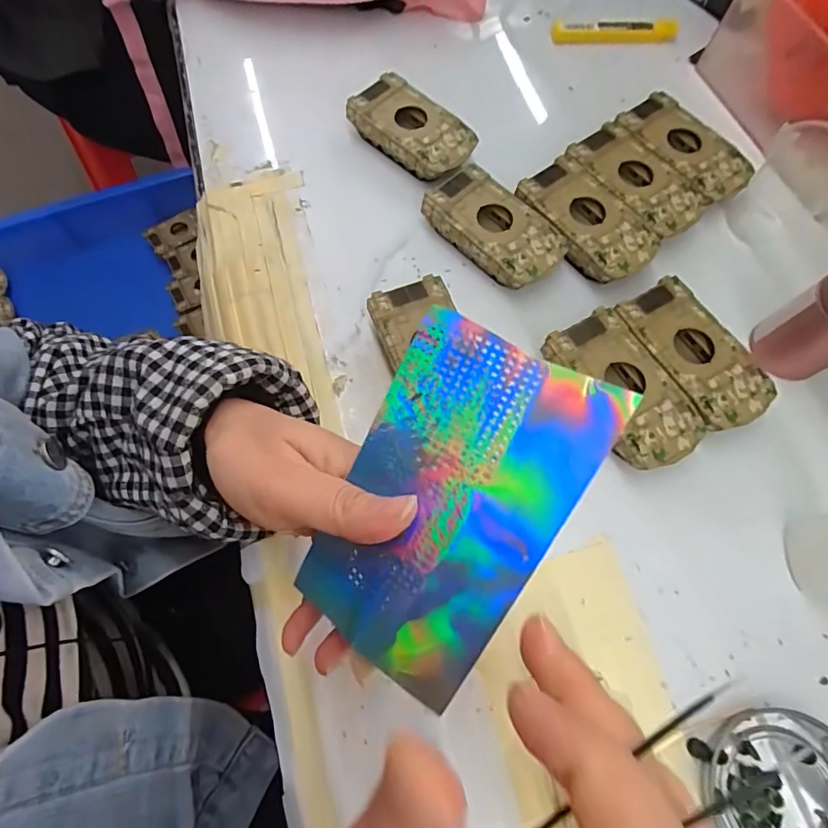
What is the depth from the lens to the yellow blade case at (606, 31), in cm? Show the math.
Opposite edges: (550, 33), (678, 31)
Real span across the line of sight ≈ 11.0 cm
Span in the image = √((678 - 550)² + (33 - 31)²) = 128 px
Focal length ≈ 490 px
Depth = focal length · real span / span in the image = 490 · 11.0 / 128 = 42.1 cm
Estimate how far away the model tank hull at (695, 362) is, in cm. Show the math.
Opposite edges: (650, 289), (754, 421)
Real span across the line of sight ≈ 10.4 cm
Span in the image = √((754 - 650)² + (421 - 289)²) = 168 px
Depth = focal length · real span / span in the image = 490 · 10.4 / 168 = 30.3 cm
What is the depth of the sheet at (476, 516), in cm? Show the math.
Opposite edges: (544, 361), (358, 658)
Real span across the line of sight ≈ 12.6 cm
Span in the image = √((544 - 358)² + (658 - 361)²) = 350 px
Depth = focal length · real span / span in the image = 490 · 12.6 / 350 = 17.6 cm
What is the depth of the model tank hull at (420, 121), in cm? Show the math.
Opposite edges: (360, 92), (462, 165)
Real span across the line of sight ≈ 9.6 cm
Span in the image = √((462 - 360)² + (165 - 92)²) = 125 px
Depth = focal length · real span / span in the image = 490 · 9.6 / 125 = 37.6 cm
